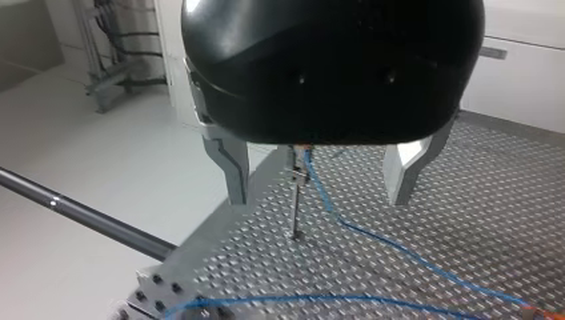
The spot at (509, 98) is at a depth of 1.3 m.
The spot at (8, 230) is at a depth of 1.6 m.
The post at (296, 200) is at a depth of 0.6 m.
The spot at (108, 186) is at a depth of 1.7 m.
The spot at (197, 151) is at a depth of 1.9 m.
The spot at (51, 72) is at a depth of 2.6 m.
